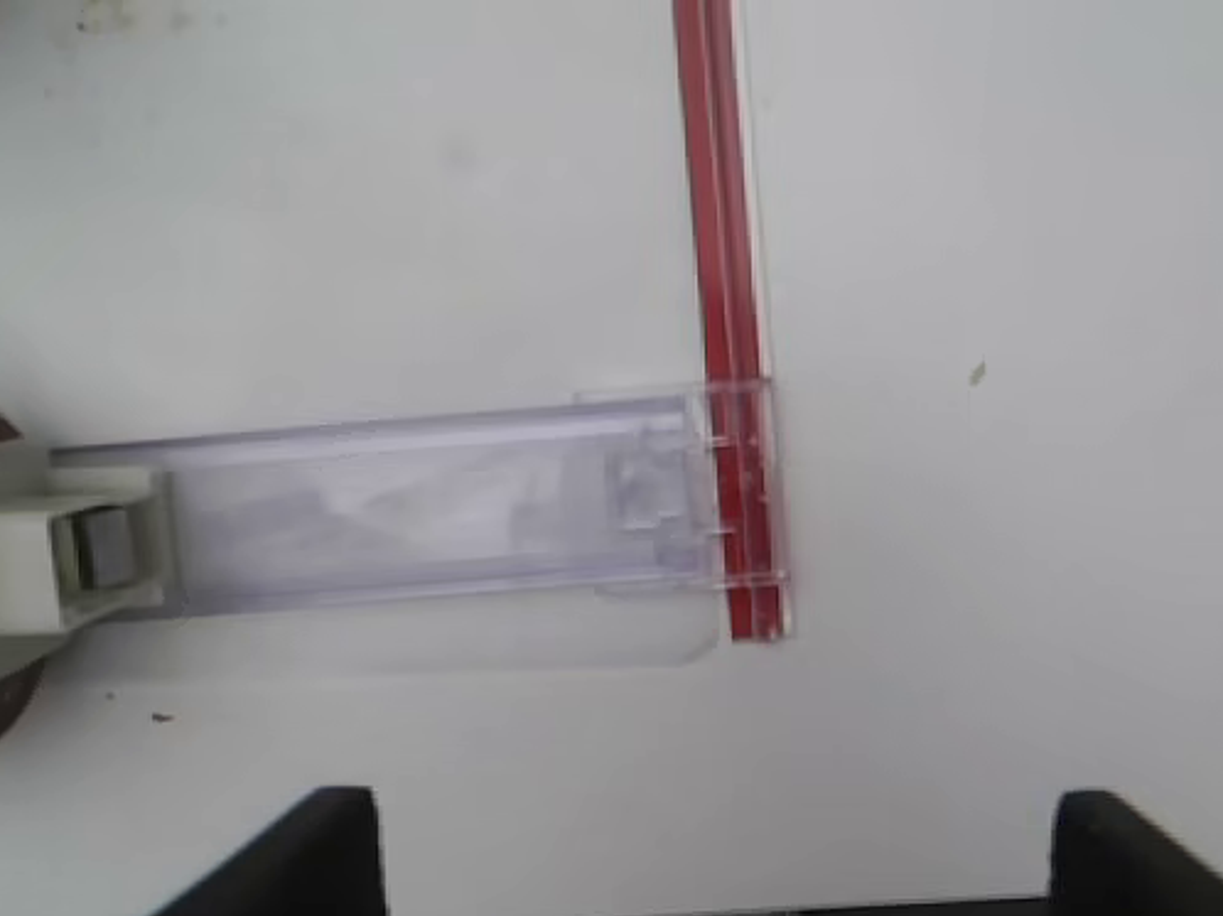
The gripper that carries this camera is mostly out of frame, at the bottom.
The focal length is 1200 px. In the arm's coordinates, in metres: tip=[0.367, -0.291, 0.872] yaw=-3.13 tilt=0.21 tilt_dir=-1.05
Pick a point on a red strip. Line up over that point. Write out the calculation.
Red strip: pixel (747, 502)
Where the gripper would land: (774, 613)
Error right in the image ≈ -0.006 m
Error up in the image ≈ 0.021 m
Image right, in the arm's axes = (cos(yaw), sin(yaw)) = (cos(-3.13), sin(-3.13)) = (-1.000, -0.012)
Image up, in the arm's axes = (-sin(yaw), cos(yaw)) = (0.012, -1.000)
Move = error right × image right + error up × image up = -0.006 × (-1.000, -0.012) + 0.021 × (0.012, -1.000) = (0.006, -0.021) m
Goal = tip + move = (0.367, -0.291) + (0.006, -0.021) = (0.373, -0.312) m
Distance to move = √(0.006² + (-0.021)²) = 0.022 m
Lined up before moving (within 0.02 m)? 0.022 ≥ 0.02, so no
